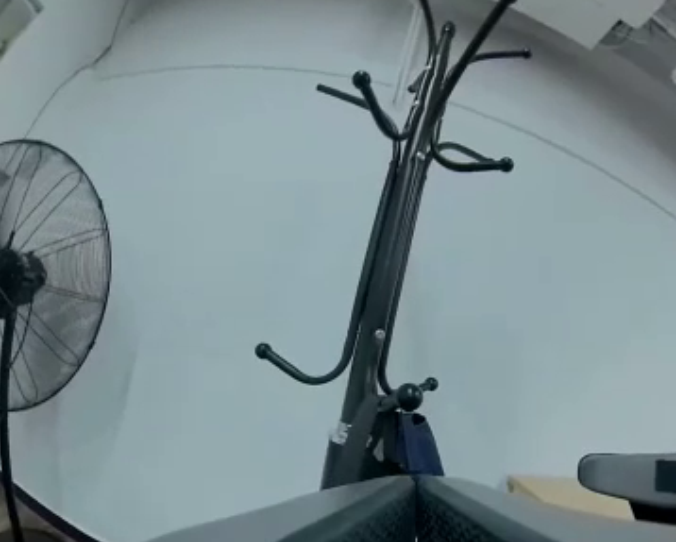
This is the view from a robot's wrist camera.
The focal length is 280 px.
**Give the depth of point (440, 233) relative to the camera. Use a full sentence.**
Seen from the camera, point (440, 233) lies at a depth of 1007 mm.

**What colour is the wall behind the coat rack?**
The wall is a pale bluish white.

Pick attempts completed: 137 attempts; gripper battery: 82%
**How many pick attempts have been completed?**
137 attempts

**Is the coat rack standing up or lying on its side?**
Standing up

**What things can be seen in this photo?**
A coat rack, a fan, a pale wall, a dark blue item near the rack, and part of what looks like an armrest are in view.

